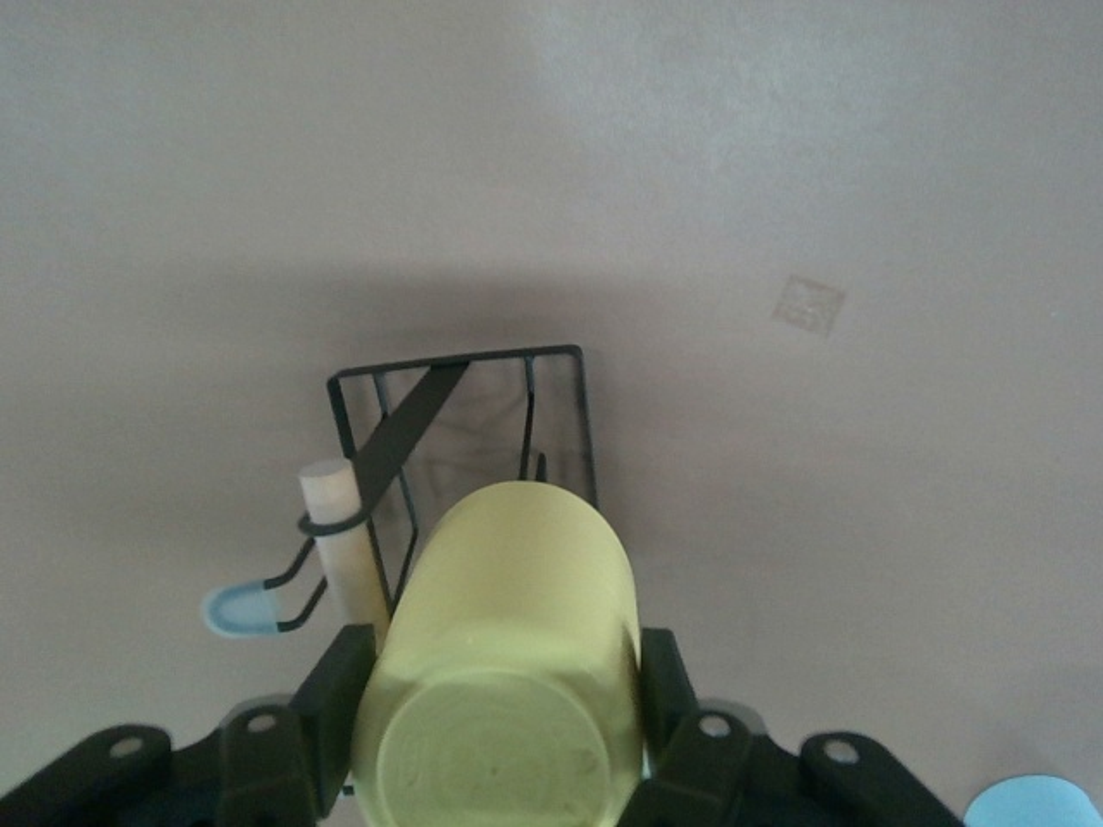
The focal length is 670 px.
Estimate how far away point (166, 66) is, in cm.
30.7
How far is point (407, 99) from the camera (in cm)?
30.5
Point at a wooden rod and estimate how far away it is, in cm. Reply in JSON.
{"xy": [345, 543], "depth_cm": 17.8}
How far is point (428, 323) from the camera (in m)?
0.34
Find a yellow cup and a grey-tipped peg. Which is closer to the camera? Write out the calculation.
Yellow cup: pixel (502, 662), depth ≈ 12.4 cm
Grey-tipped peg: pixel (240, 609), depth ≈ 21.6 cm
Comparison: 12.4 < 21.6
Closer to the camera: yellow cup
